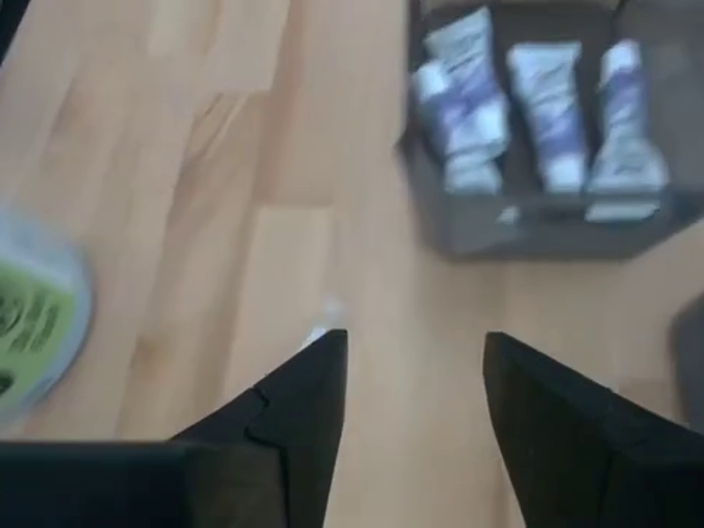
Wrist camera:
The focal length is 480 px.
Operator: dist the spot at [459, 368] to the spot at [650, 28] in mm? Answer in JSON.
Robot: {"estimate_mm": 224}
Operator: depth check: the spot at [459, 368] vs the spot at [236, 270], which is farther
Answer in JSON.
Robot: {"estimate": "spot at [236, 270]"}
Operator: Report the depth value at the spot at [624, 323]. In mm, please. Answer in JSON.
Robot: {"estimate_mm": 216}
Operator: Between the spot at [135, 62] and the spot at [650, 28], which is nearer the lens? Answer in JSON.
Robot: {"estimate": "spot at [650, 28]"}
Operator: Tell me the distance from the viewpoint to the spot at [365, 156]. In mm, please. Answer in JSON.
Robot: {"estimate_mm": 270}
